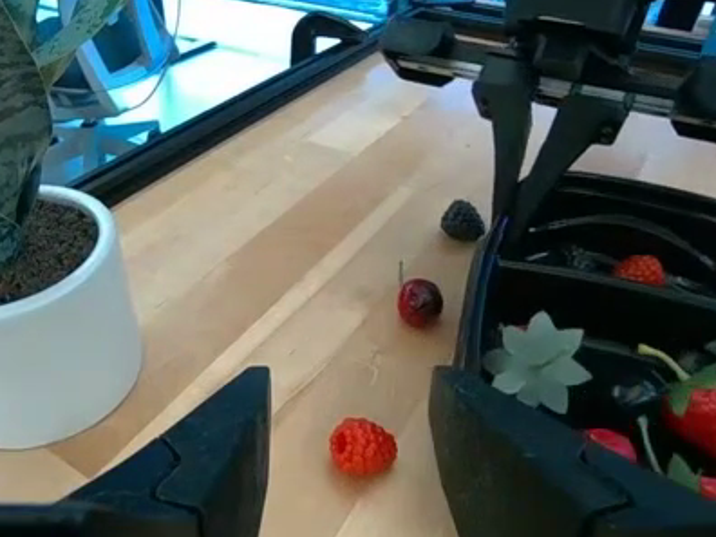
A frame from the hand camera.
- the cherry located at (422,301) vs pixel (179,37) nearer: the cherry located at (422,301)
- the raspberry located at (364,443) vs the blackberry located at (463,221) nearer: the raspberry
- pixel (355,378) vs pixel (11,248) nearer: pixel (11,248)
- pixel (9,250) vs pixel (297,364) nearer: pixel (9,250)
- pixel (644,496) vs pixel (425,277) nearer: pixel (644,496)
